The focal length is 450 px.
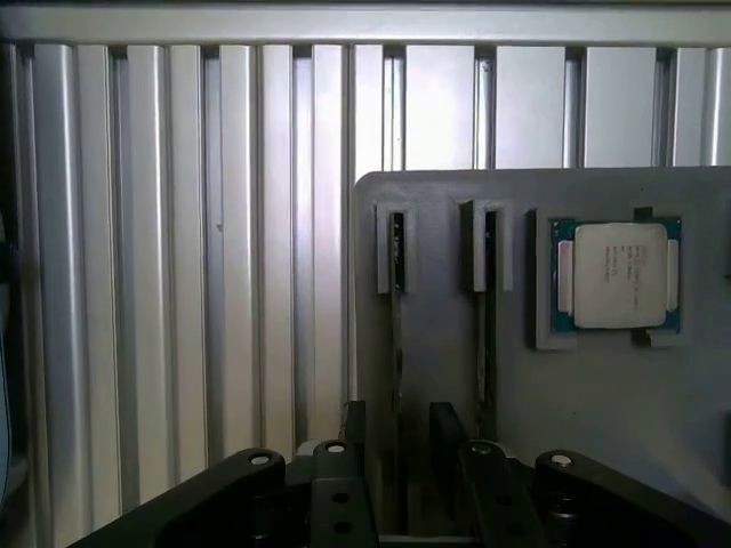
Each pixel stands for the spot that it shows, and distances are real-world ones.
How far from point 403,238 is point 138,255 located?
12.0 cm

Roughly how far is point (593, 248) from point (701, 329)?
0.067 meters

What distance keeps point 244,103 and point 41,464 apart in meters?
0.189

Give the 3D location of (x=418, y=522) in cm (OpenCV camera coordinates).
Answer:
(2.4, 10.7, 19.7)

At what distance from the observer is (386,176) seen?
0.628 ft

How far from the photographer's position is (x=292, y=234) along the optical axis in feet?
0.663

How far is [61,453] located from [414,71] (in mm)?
236

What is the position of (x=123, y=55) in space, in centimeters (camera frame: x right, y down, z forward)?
(-10.7, -10.0, 19.8)

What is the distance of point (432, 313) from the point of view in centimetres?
19.3

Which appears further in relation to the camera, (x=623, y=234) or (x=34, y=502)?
(x=34, y=502)

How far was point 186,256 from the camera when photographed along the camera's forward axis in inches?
7.91

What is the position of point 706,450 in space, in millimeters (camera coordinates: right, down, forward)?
(152, 76, 197)

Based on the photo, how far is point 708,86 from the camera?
19.7cm

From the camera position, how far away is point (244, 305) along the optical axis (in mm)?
202

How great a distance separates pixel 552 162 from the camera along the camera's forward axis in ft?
0.646

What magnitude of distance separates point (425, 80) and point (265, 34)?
0.072 metres

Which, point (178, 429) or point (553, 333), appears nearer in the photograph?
point (553, 333)

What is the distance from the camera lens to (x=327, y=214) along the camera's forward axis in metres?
0.200

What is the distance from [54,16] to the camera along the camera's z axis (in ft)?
0.637

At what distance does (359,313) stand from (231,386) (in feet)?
0.223
